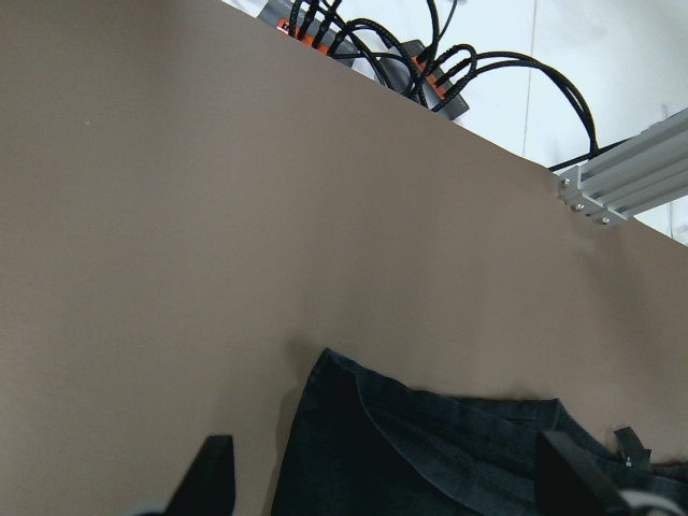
Length of the straight line joining pixel (657, 182) and pixel (585, 316), in m?
My estimate is 0.122 m.
What's the 3D distance pixel (40, 466) to pixel (47, 148), in m?
roughly 0.170 m
Pixel (47, 148) closer than pixel (657, 182)?
Yes.
